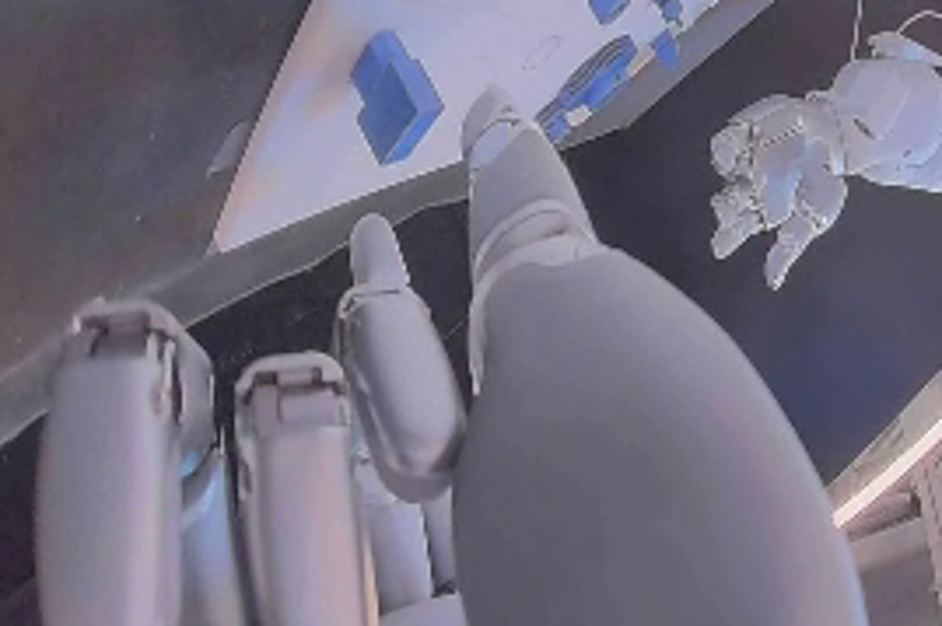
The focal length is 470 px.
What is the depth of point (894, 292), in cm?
111.9
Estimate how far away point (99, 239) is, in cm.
10.7
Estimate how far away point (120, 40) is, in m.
0.07
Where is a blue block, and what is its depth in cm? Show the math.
Pixel: (397, 92)
Endpoints: (364, 49), (415, 141)
Size in pixels = sqrt((415 - 364)**2 + (141 - 49)**2) = 105 px
Real size ~ 2.7 cm
Depth = focal length * real size / size in pixels = 470 * 2.7 / 105 = 12.1 cm
